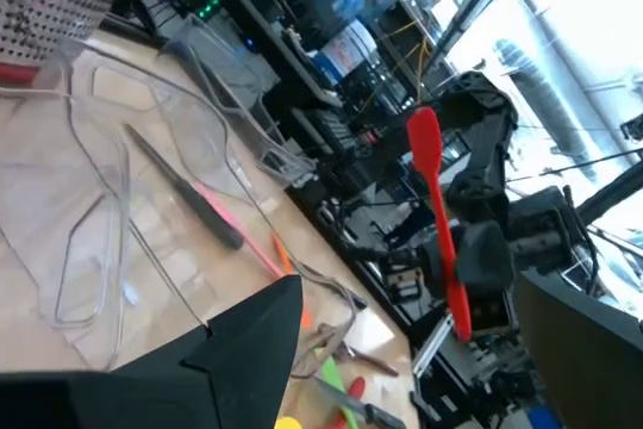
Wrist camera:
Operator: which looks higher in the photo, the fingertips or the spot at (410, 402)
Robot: the fingertips
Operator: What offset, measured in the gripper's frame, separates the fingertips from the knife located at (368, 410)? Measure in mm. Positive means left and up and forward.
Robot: +12, -294, +235
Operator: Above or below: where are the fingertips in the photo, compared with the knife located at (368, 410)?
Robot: above
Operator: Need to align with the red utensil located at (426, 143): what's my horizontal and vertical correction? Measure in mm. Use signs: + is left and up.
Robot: -39, +2
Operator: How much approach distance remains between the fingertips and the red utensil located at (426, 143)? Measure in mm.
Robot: 244
